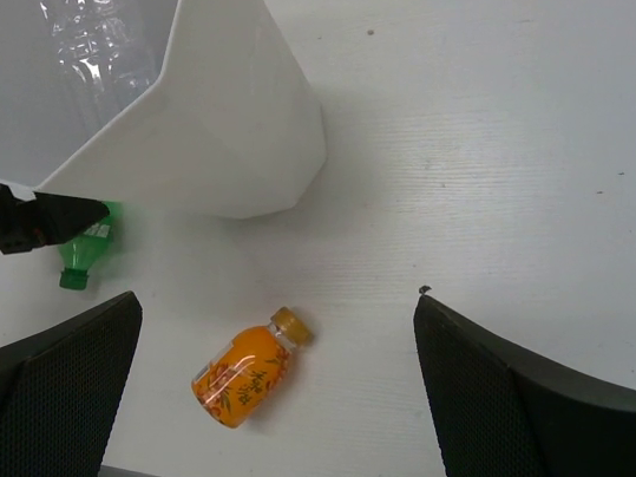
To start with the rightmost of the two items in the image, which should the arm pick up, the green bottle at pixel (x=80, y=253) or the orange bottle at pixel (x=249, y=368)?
the orange bottle
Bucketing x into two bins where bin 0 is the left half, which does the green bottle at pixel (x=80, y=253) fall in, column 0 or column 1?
column 0
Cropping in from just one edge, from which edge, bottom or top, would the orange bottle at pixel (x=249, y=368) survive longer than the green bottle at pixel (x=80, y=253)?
top
